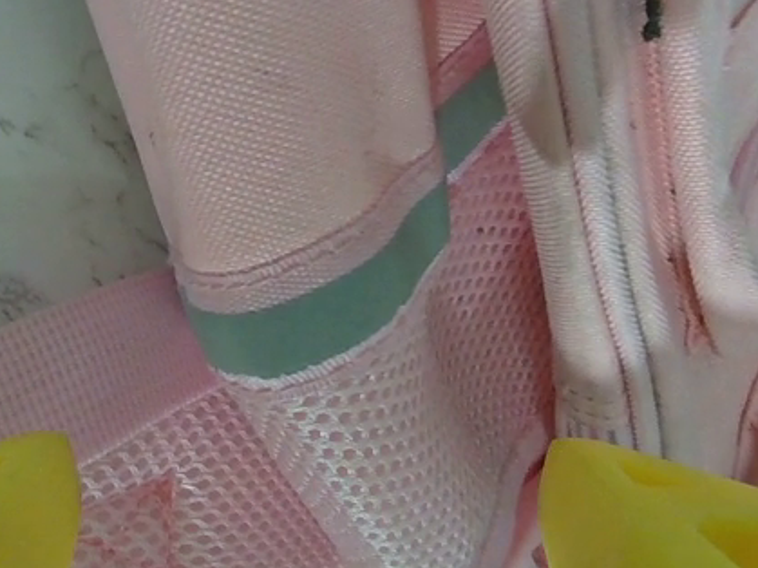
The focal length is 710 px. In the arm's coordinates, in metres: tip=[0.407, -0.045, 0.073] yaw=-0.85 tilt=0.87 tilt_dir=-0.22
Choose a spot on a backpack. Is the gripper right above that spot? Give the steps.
Backpack: at (460, 176)
Going straight down, the gripper lands at: (191, 427)
Gap right in the image ≈ 0.036 m
Gap up in the image ≈ 0.041 m
Image right, in the arm's axes = (cos(yaw), sin(yaw)) = (cos(-0.85), sin(-0.85)) = (0.660, -0.751)
Image up, in the arm's axes = (-sin(yaw), cos(yaw)) = (0.751, 0.660)
Move = gap right · image right + gap up · image up = 0.036 · (0.660, -0.751) + 0.041 · (0.751, 0.660) = (0.055, 0.000) m
New position = tip + move = (0.407, -0.045) + (0.055, 0.000) = (0.462, -0.045) m
Length of the move = √(0.055² + 0.000²) = 0.055 m
Lined up (within 0.02 m)? 0.055 ≥ 0.02, so no
